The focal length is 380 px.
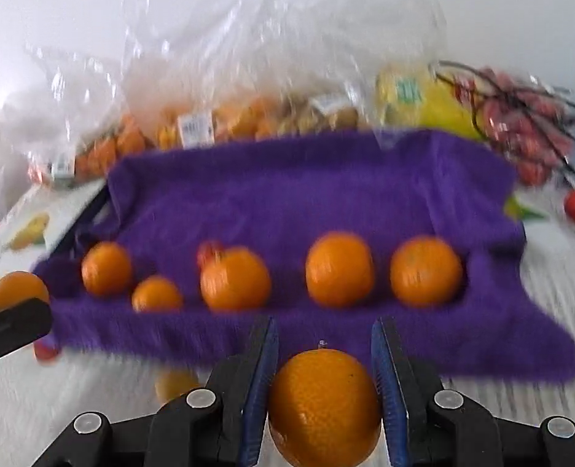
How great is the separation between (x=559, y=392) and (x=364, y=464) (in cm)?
11.1

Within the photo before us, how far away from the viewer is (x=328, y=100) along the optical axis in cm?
38.6

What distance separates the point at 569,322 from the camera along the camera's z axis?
0.586ft

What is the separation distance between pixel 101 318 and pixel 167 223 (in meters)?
0.134

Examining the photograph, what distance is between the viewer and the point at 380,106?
1.145 ft

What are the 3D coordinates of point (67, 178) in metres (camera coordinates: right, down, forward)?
(-0.287, -0.069, 0.427)

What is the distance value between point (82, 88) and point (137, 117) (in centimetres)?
7.5

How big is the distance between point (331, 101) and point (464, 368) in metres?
0.301

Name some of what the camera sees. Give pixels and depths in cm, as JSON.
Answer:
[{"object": "purple towel", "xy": [317, 187], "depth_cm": 33.0}]

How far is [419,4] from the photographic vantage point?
21.1 centimetres

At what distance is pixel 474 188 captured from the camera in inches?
9.33

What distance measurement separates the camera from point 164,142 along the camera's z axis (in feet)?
1.499

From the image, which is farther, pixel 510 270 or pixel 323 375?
pixel 510 270

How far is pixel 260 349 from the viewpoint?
0.098 m

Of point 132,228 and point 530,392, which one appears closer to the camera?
point 530,392

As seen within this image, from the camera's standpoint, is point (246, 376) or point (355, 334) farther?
point (355, 334)

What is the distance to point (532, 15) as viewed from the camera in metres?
0.353

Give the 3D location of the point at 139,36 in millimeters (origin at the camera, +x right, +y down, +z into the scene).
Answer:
(-115, -147, 244)
